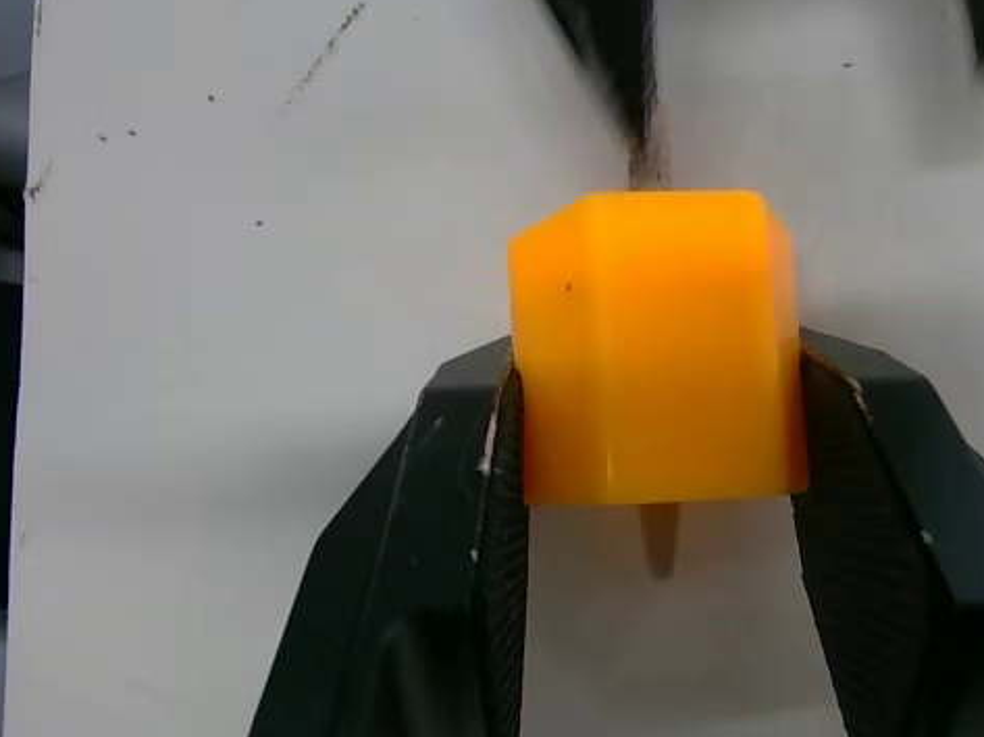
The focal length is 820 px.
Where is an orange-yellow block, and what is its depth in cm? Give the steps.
Pixel: (650, 298)
Edges: (647, 191), (664, 501)
Size in the image = sqrt((664 - 647)^2 + (501 - 191)^2) = 310 px
Physical size: about 3.0 cm
Depth = focal length * physical size / size in the image = 820 * 3.0 / 310 = 7.9 cm
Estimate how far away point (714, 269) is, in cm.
8.1
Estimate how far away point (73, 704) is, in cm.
9.5
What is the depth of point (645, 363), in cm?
7.8
